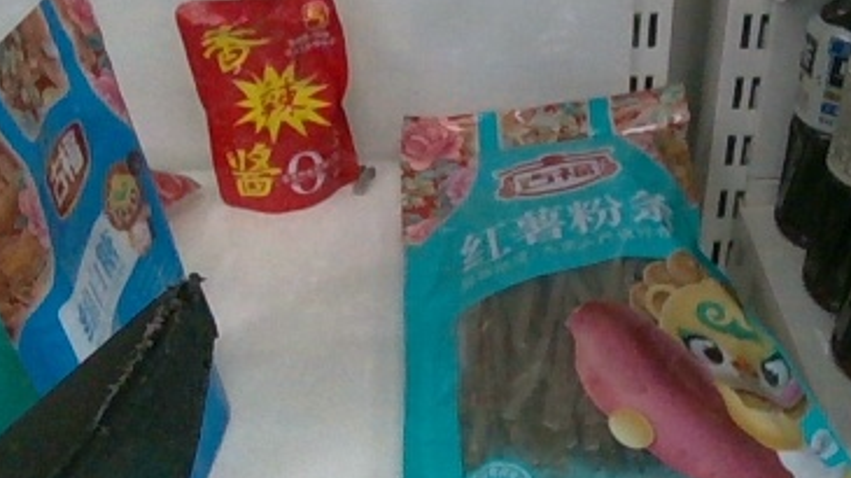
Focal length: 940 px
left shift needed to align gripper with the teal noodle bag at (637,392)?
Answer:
no
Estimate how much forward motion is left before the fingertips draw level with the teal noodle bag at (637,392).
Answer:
Estimated 22.4 cm.
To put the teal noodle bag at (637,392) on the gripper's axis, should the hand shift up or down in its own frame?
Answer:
It's down.
